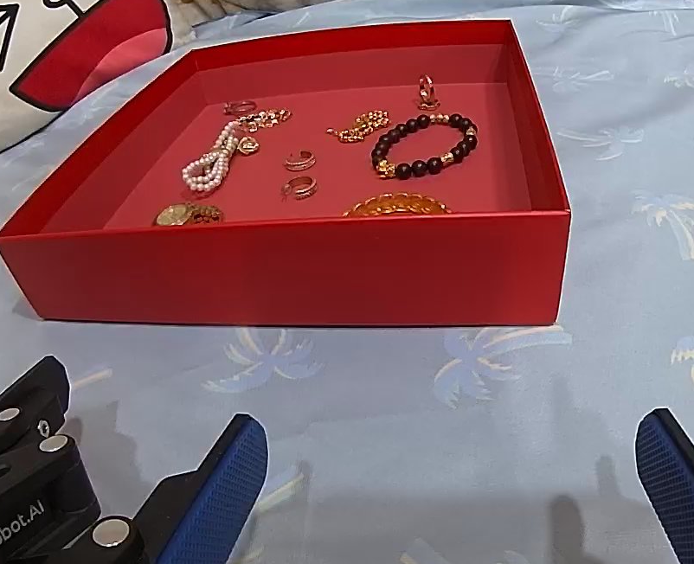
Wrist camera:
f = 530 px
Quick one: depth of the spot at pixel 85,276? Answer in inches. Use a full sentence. In this image, the depth of the spot at pixel 85,276 is roughly 8.2 inches.
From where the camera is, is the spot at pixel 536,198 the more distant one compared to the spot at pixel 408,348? yes
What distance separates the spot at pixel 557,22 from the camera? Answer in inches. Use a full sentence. The image puts the spot at pixel 557,22 at a depth of 14.9 inches.
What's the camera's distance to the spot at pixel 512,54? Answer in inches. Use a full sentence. Relative to the camera, the spot at pixel 512,54 sits at a depth of 12.0 inches.
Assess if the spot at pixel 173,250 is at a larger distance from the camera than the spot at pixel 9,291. no
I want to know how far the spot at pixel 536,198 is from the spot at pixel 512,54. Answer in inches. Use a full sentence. The direct distance between the spot at pixel 536,198 and the spot at pixel 512,54 works out to 5.4 inches.
